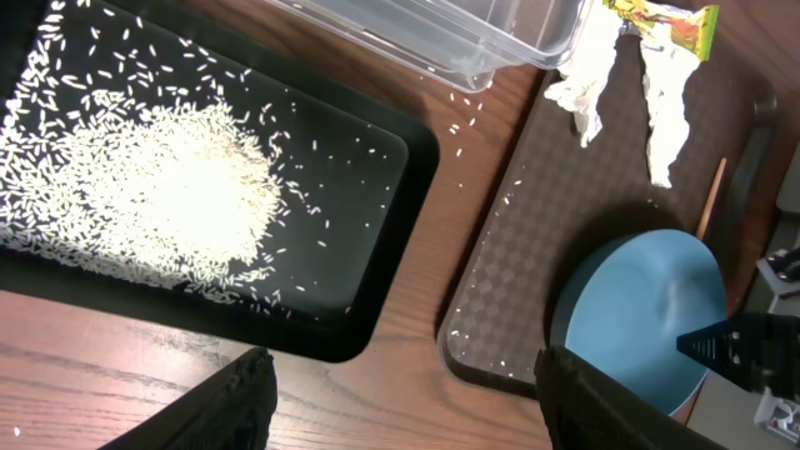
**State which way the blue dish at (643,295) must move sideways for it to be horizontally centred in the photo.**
left

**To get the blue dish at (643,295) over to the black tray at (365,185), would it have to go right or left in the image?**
left

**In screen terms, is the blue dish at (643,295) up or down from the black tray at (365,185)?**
down

